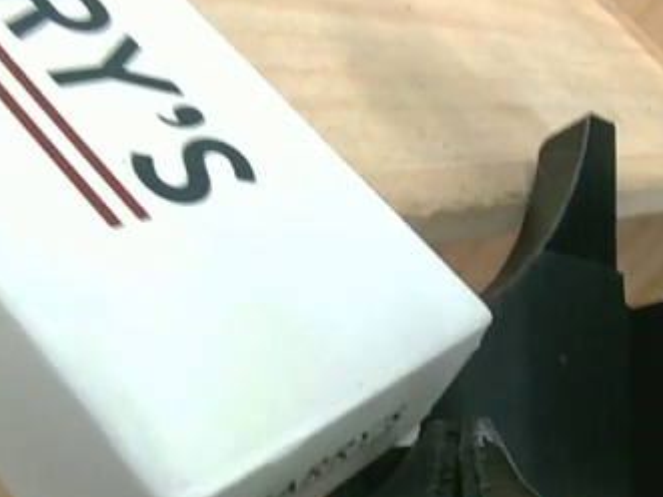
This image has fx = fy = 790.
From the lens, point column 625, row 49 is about 32 cm away.
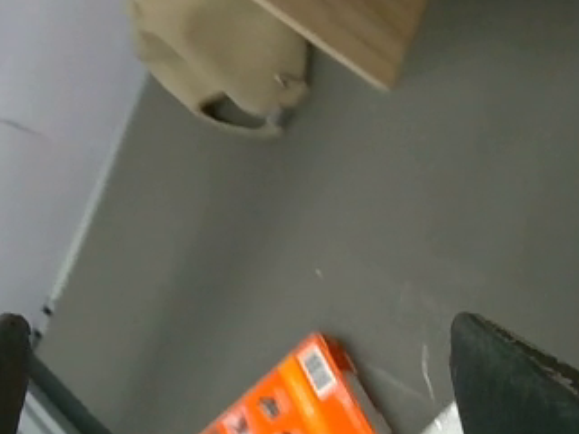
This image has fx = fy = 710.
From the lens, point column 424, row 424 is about 47 cm away.
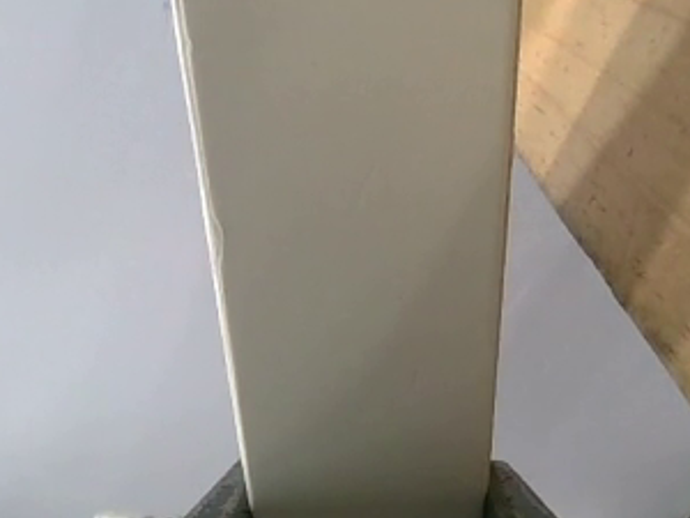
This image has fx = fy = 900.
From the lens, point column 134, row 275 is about 68 cm away.
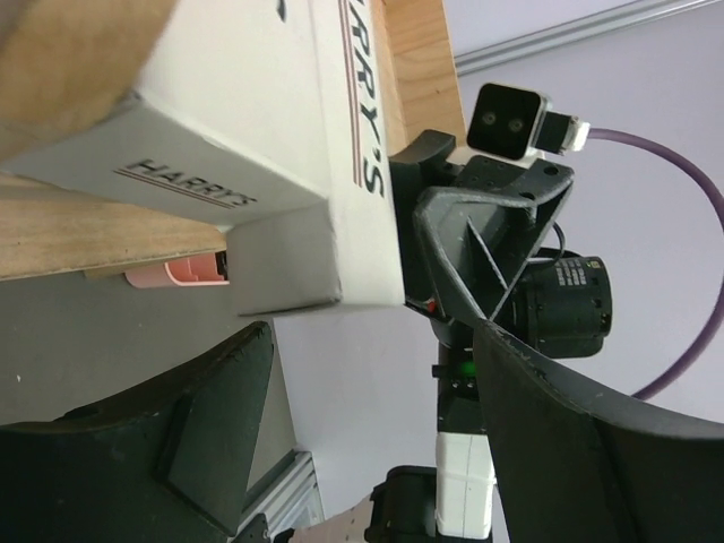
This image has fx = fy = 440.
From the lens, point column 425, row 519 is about 48 cm away.
